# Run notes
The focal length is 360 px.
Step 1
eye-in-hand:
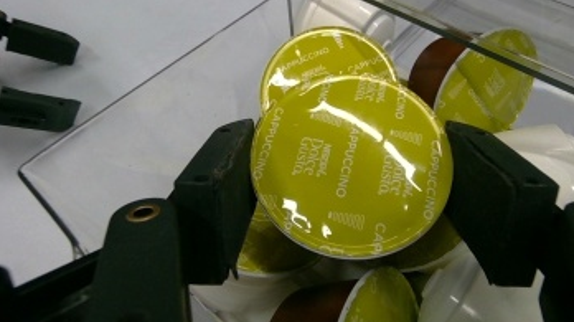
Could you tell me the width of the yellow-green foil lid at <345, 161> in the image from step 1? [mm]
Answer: About 45 millimeters
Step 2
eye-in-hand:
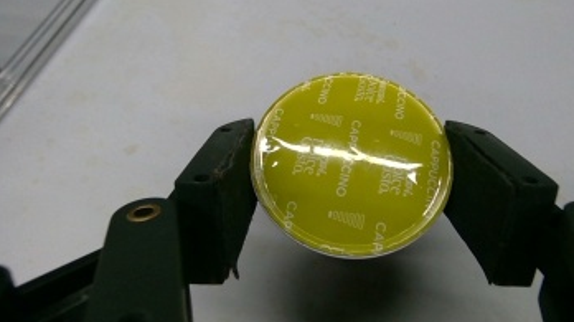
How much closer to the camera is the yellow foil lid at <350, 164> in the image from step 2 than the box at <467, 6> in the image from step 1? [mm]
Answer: 71 millimeters
